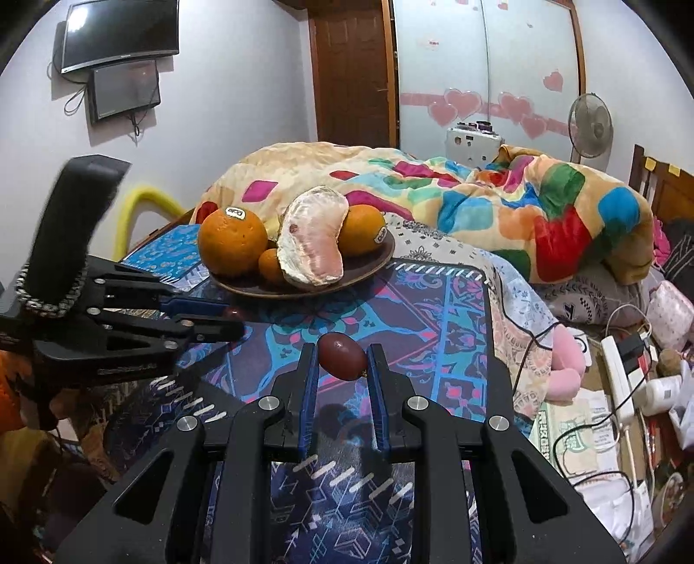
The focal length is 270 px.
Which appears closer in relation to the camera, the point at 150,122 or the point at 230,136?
the point at 150,122

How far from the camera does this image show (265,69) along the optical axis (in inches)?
64.25

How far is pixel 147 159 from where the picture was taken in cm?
102.5

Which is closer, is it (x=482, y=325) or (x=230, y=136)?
(x=482, y=325)

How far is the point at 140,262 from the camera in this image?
0.335m

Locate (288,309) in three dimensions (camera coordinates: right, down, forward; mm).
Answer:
(-42, 18, 220)

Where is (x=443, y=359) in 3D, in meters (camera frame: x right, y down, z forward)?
(0.069, 0.048, 0.165)

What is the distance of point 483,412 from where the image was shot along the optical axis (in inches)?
5.09

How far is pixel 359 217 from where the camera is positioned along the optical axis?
247 millimetres

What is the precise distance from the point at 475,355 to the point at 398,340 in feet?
0.185

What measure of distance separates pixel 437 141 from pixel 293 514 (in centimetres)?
215.5

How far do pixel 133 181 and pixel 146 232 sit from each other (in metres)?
0.297

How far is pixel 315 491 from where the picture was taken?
0.103m

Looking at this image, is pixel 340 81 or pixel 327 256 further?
pixel 340 81

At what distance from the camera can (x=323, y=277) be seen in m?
0.193

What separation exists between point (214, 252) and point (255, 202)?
0.467 meters

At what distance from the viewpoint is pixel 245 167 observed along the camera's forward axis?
0.759m

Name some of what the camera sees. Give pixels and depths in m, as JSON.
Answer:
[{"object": "patterned cloth", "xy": [433, 304], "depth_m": 0.212}, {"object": "rumpled colourful blanket", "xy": [477, 204], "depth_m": 0.504}]
